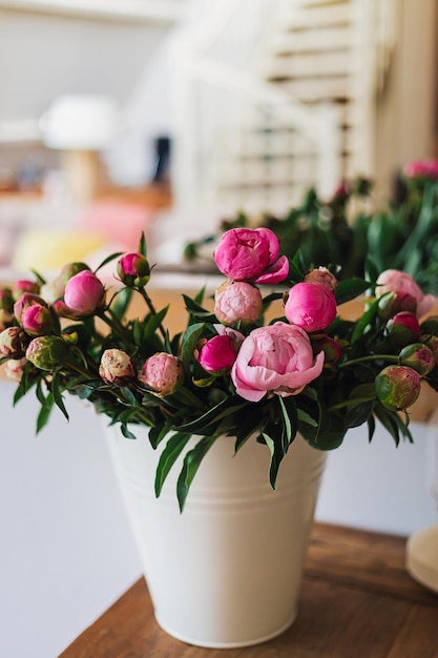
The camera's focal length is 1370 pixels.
* **closest between the pink peony flower @ (275, 362) and the white metal bucket @ (221, 538):** the pink peony flower
* **closest between the green leaf @ (191, 468) and the surface at (409, 474):** the green leaf @ (191, 468)
* **closest between the surface at (230, 446) and the surface at (98, 490):** the surface at (230, 446)
* **viewer distance to the green stem @ (369, 358):** 1.2 meters
* **measured depth of the surface at (293, 504):** 1.3 meters
* **measured distance the green stem @ (369, 358) to the white metal bucket @ (221, 538):** 0.2 meters
* **3D dist the surface at (293, 504) to the surface at (98, 490):** 0.5 meters
